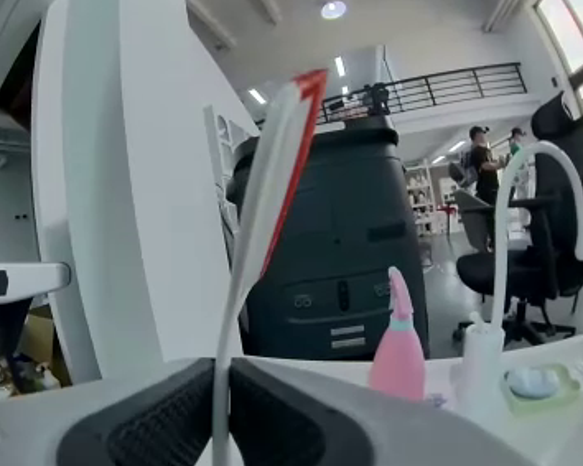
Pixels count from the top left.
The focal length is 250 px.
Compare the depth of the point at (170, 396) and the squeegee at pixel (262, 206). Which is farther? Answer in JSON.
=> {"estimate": "squeegee at pixel (262, 206)"}
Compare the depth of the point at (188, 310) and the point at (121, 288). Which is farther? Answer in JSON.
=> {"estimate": "point at (188, 310)"}
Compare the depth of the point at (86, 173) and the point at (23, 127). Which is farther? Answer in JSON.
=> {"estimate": "point at (23, 127)"}
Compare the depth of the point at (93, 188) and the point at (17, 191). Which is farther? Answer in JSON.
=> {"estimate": "point at (17, 191)"}
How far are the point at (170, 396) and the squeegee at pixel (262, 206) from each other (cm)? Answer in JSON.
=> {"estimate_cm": 7.7}
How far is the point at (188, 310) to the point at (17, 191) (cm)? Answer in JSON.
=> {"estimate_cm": 400.1}
